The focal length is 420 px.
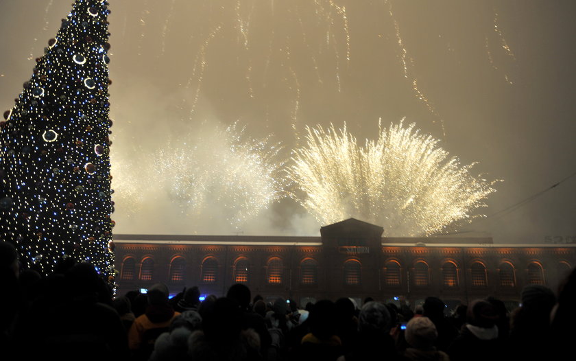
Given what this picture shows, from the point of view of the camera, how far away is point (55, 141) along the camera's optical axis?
1350 cm

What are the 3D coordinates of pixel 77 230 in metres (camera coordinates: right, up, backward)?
(-6.78, -1.60, -13.54)

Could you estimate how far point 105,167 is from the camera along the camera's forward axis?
1475cm

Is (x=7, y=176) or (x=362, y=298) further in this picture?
(x=362, y=298)

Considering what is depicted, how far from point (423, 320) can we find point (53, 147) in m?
13.0

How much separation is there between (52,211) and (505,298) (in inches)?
1582

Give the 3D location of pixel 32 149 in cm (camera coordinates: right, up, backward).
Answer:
(-793, 95, -1306)

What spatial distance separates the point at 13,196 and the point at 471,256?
3901 cm

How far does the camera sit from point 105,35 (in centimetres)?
1519

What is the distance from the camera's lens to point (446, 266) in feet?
134

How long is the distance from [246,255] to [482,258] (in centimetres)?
2289

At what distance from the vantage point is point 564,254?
132 ft

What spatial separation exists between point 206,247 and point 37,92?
2962 cm

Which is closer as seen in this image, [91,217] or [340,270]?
[91,217]

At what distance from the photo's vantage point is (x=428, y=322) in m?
4.30

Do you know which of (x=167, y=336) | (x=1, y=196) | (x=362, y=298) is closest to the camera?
(x=167, y=336)

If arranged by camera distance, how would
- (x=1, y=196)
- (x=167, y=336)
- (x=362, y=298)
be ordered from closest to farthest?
1. (x=167, y=336)
2. (x=1, y=196)
3. (x=362, y=298)

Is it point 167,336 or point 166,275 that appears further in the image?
point 166,275

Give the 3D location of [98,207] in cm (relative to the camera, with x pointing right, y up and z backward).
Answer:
(-641, -92, -1423)

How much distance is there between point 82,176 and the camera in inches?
548

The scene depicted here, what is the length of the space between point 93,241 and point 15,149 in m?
3.68

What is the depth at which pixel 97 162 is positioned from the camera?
1439 centimetres

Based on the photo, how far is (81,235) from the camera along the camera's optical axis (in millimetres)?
13617
